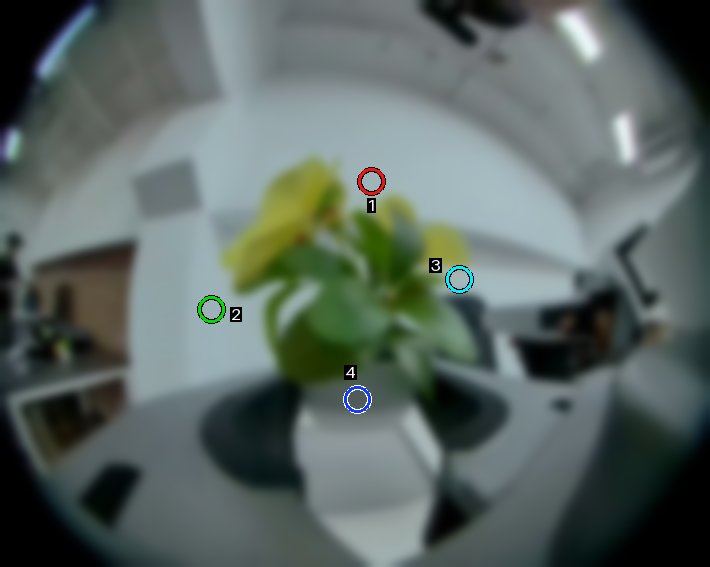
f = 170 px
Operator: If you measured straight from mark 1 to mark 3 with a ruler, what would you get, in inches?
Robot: 27.6 inches
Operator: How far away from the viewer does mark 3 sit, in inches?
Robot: 34.1 inches
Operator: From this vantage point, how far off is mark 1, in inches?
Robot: 26.5 inches
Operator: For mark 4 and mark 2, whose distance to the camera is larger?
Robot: mark 2
